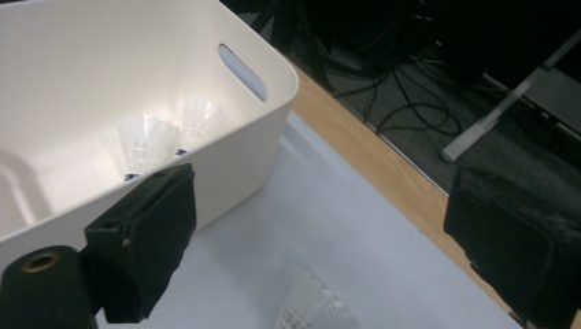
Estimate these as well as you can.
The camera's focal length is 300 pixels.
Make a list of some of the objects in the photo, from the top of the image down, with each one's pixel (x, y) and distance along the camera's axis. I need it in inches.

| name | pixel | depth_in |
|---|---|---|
| black cable | [267, 13] | 53.4 |
| black cable | [335, 67] | 60.8 |
| white plastic bin | [70, 70] | 10.8 |
| black cable | [378, 81] | 63.4 |
| white shuttlecock | [203, 121] | 12.8 |
| white shuttlecock | [148, 143] | 11.8 |
| white shuttlecock | [310, 305] | 9.3 |

